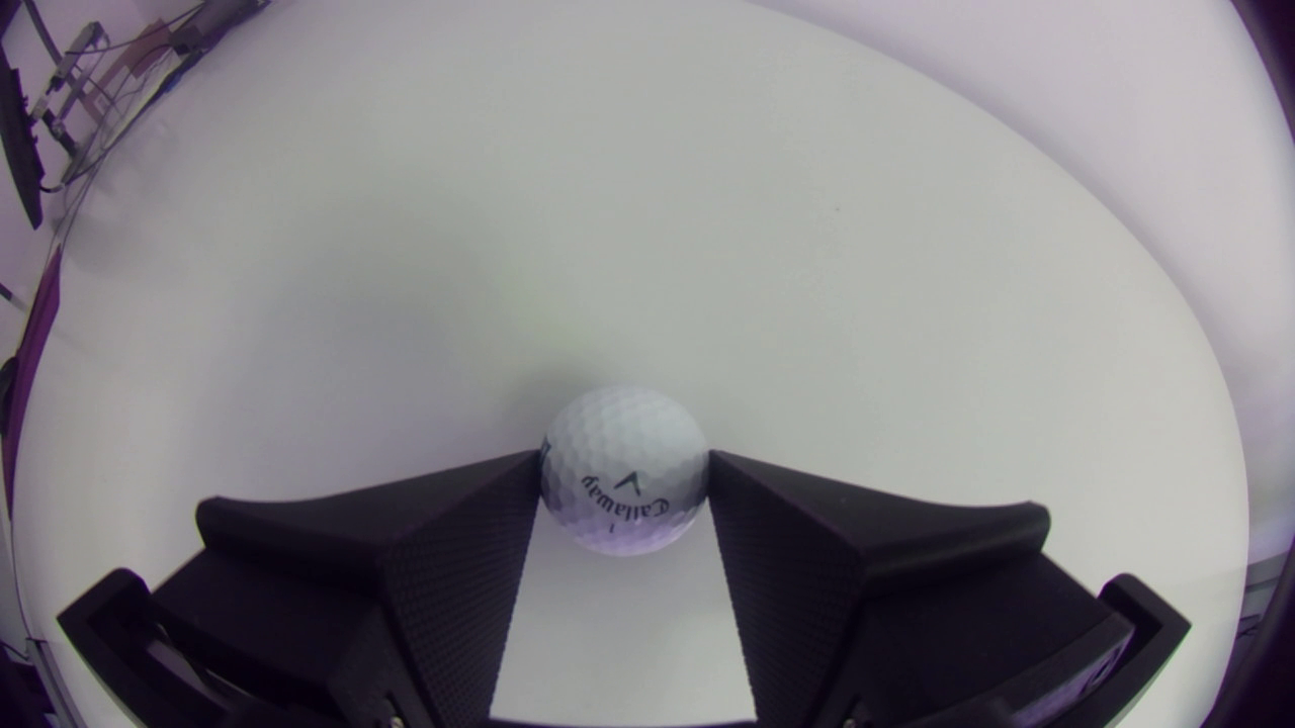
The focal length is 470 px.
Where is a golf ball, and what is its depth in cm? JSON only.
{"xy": [624, 469], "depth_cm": 12.0}
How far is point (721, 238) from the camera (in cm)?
17.7
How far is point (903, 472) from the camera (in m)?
0.14
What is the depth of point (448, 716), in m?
0.06
